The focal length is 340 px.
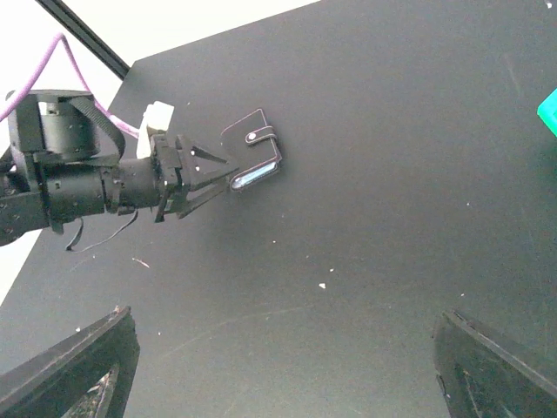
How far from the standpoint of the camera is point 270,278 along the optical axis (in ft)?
1.212

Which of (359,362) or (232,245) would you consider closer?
(359,362)

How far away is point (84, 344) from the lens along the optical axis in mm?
72

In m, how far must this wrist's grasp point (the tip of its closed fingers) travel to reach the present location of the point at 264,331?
0.265

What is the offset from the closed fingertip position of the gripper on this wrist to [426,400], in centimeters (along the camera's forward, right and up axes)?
(16.0, 11.3, -11.1)

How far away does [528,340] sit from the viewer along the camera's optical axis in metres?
0.243

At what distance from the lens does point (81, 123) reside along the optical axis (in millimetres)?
312

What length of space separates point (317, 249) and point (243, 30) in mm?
490

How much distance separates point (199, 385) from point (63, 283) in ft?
1.096

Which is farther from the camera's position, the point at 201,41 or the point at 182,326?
the point at 201,41

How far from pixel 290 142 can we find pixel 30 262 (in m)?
0.538

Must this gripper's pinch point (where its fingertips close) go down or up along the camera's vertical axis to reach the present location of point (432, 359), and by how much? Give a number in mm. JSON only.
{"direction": "down", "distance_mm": 84}

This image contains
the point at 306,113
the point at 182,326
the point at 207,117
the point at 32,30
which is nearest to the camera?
the point at 182,326

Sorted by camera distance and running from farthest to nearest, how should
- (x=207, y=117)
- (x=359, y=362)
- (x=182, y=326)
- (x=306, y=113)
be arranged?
(x=207, y=117)
(x=306, y=113)
(x=182, y=326)
(x=359, y=362)

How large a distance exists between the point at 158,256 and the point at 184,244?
46 millimetres

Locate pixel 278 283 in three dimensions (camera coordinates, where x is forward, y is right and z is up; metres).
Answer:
(0.362, 0.004, -0.078)

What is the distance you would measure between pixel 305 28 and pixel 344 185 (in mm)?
320

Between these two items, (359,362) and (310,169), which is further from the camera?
(310,169)

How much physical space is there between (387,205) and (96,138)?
0.296m

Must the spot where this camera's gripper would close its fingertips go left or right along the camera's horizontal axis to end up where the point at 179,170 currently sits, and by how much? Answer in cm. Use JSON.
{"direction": "left", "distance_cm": 10.5}

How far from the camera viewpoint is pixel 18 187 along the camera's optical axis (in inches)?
11.83

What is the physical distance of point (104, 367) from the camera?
0.253 ft

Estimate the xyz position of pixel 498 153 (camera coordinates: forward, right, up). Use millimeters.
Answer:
(314, 208, 53)

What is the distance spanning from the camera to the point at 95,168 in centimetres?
33.8

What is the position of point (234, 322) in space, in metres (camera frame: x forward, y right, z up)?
(0.365, -0.043, -0.121)

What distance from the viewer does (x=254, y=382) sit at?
325mm

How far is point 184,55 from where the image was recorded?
0.714 metres
